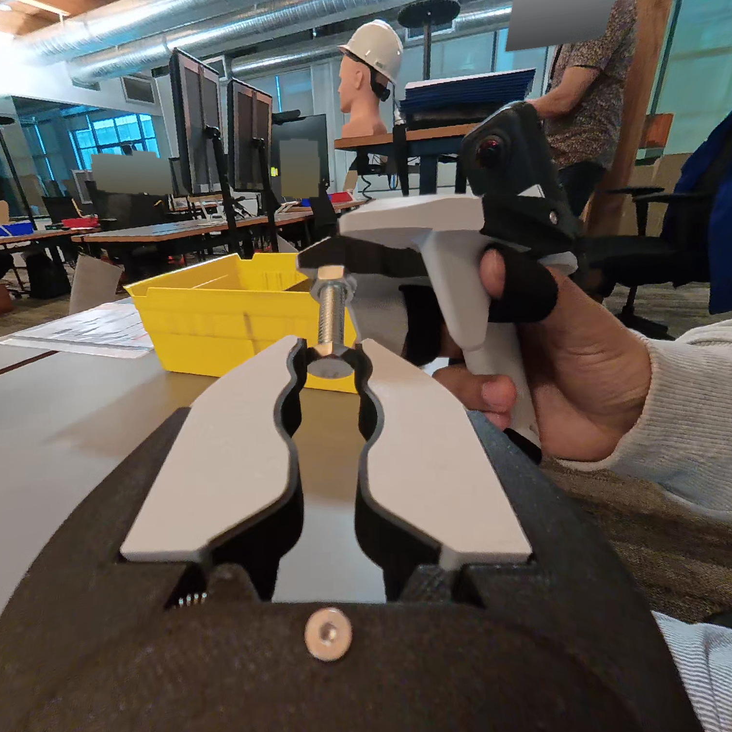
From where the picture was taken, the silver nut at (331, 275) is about 138 millimeters away.
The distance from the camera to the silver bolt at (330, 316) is 135 millimeters.
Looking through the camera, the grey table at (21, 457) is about 298 millimeters away.
